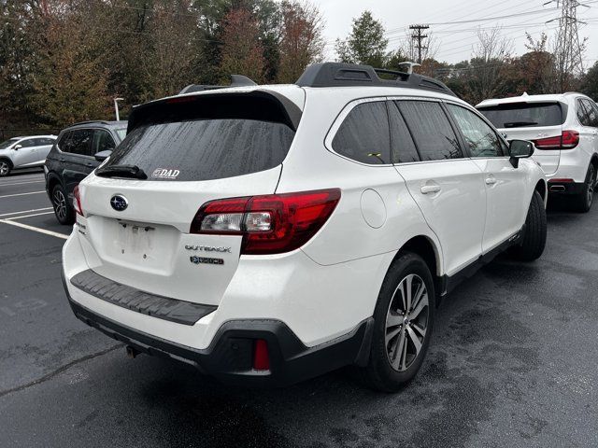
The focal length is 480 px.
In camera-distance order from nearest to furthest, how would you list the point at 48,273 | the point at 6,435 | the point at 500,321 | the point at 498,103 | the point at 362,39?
the point at 6,435
the point at 500,321
the point at 48,273
the point at 498,103
the point at 362,39

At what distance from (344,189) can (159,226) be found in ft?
2.96

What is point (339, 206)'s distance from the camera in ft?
7.16

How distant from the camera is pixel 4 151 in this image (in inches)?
771

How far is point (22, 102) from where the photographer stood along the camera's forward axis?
3328cm

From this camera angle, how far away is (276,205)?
2025mm

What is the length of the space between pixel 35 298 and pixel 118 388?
84.5 inches

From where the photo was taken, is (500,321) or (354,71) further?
(500,321)

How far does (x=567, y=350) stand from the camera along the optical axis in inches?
126

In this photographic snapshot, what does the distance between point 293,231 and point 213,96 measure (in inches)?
37.1

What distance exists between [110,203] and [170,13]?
1487 inches

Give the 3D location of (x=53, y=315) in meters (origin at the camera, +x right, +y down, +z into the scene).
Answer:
(-2.11, 0.78, 4.11)

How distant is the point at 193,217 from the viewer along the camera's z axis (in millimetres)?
2131

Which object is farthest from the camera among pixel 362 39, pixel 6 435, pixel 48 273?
pixel 362 39

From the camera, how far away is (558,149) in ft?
21.5

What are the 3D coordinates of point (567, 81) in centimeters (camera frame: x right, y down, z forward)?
(1458, -773, 2598)

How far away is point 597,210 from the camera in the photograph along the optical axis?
7590mm

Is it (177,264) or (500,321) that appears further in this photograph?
(500,321)

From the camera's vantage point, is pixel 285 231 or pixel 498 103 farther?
pixel 498 103

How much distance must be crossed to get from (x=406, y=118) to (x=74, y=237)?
2226mm

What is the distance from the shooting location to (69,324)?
12.8ft

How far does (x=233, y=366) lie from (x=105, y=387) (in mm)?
1358

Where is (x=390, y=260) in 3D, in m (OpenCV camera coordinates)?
(0.47, 0.19, 2.45)
